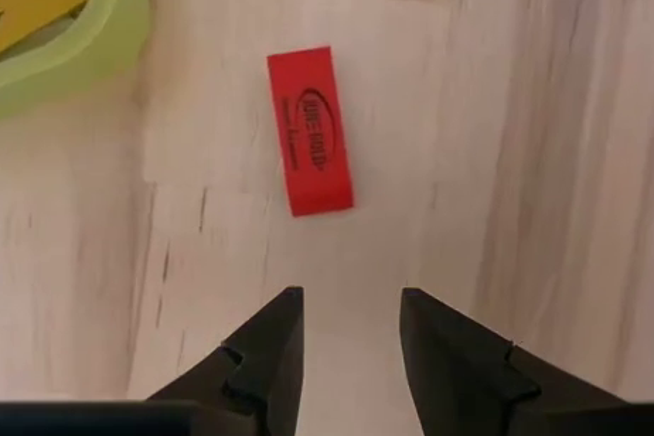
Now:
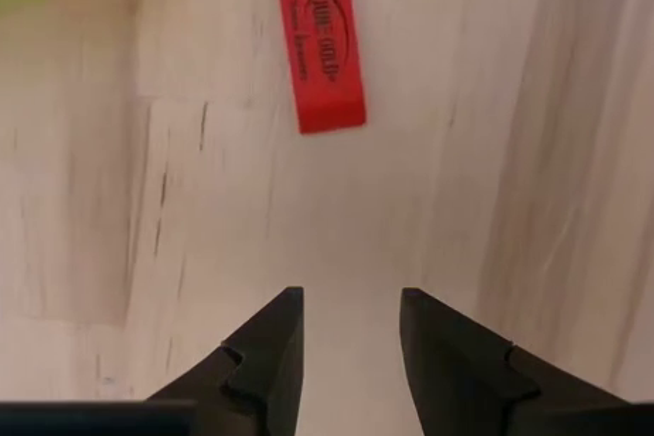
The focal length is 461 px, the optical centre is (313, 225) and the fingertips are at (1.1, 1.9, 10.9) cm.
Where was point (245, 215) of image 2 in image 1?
[241, 291]
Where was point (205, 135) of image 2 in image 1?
[205, 217]
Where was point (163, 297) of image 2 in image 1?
[163, 367]
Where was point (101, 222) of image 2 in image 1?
[106, 296]
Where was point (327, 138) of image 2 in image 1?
[318, 220]
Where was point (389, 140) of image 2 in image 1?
[376, 222]
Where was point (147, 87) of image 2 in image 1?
[152, 173]
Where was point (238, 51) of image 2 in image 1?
[235, 143]
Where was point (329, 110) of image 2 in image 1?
[318, 195]
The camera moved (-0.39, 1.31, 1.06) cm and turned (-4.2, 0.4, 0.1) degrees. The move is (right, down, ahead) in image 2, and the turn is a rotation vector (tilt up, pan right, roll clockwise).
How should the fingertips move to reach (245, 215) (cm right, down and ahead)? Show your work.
In image 1: (241, 291)
Lens distortion: small
Corrected for the turn = (241, 291) rotated by (4.2, -0.4, -0.1) degrees = (238, 257)
Parallax in y = 257 - 215 = 42 px
Pixels from centre = 257 - 225 = 32 px
Depth = (focal length · move down - pixels from centre · move ahead) / parallax = (461 · 1.31 - 32 · 1.06) / 42 = (603.91 - 33.92) / 42 = 569.99 / 42 = 13.6 cm
Right of the camera = (x - centre x) · depth / focal length = (245 - 313) · 13.6 / 461 = -2.0 cm
Down from the camera = (y - centre y) · depth / focal length = (215 - 225) · 13.6 / 461 = -0.3 cm
Offset = (right, down, depth) - fingertips = (-2.0, -0.3, 13.6) - (1.1, 1.9, 10.9) = (-3.1, -2.2, 2.7) cm
Would the fingertips close on that exact spot? no
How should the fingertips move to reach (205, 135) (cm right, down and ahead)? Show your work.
In image 1: (205, 217)
Lens distortion: small
Corrected for the turn = (205, 217) rotated by (4.2, -0.4, -0.1) degrees = (201, 183)
Parallax in y = 183 - 135 = 48 px
Pixels from centre = 183 - 225 = -42 px
Depth = (focal length · move down - pixels from centre · move ahead) / parallax = (461 · 1.31 - (-42) · 1.06) / 48 = (603.91 - (-44.52)) / 48 = 648.43 / 48 = 13.5 cm
Right of the camera = (x - centre x) · depth / focal length = (205 - 313) · 13.5 / 461 = -3.2 cm
Down from the camera = (y - centre y) · depth / focal length = (135 - 225) · 13.5 / 461 = -2.6 cm
Offset = (right, down, depth) - fingertips = (-3.2, -2.6, 13.5) - (1.1, 1.9, 10.9) = (-4.3, -4.5, 2.6) cm
Would the fingertips close on that exact spot? no
